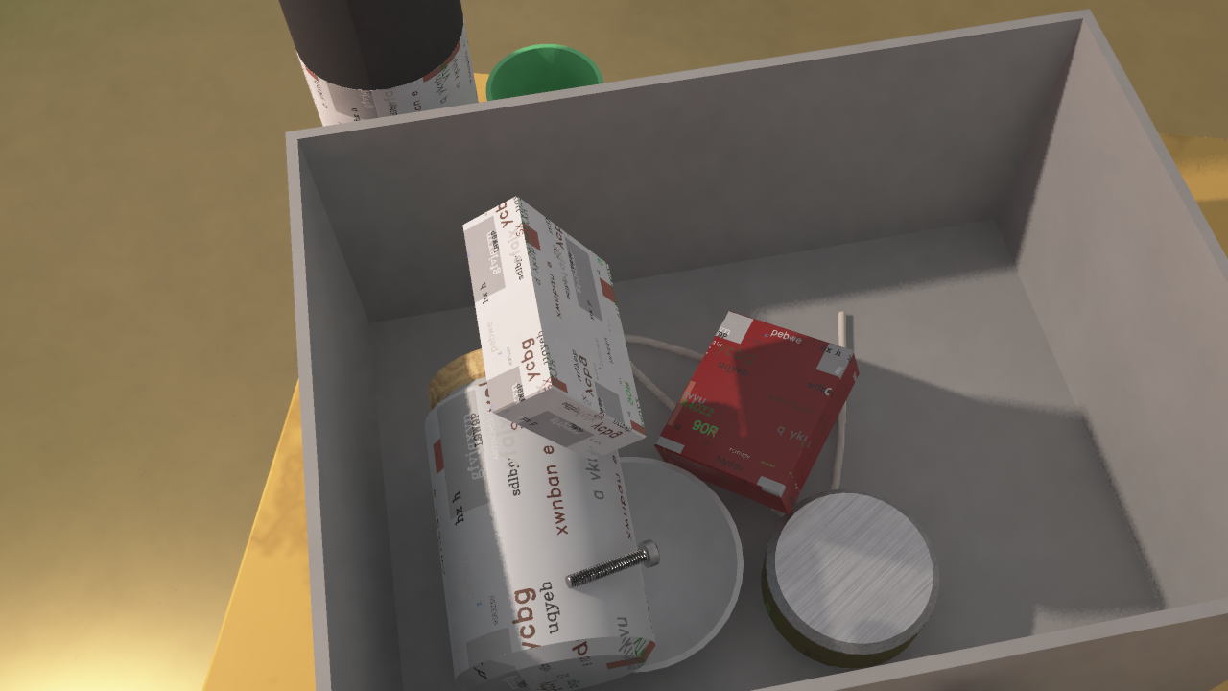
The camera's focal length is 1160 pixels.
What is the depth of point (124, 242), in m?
1.504
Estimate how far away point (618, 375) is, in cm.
50.6
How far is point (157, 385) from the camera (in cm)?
139.6
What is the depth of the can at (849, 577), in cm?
57.7
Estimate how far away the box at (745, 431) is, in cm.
60.7
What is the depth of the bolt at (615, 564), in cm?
49.7
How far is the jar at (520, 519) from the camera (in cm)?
52.2
